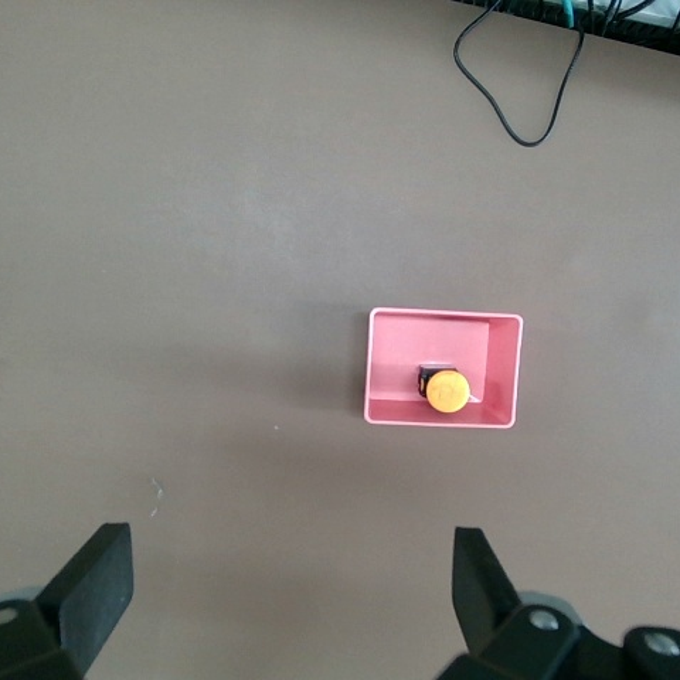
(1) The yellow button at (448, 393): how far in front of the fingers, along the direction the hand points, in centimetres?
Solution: 33.2 cm
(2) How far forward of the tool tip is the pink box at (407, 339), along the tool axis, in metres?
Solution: 0.416 m
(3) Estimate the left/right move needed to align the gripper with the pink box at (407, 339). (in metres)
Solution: right: 0.092 m
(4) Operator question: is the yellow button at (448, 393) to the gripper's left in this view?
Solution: no
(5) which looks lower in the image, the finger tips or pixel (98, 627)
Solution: pixel (98, 627)
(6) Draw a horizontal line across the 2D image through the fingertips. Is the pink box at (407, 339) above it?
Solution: yes
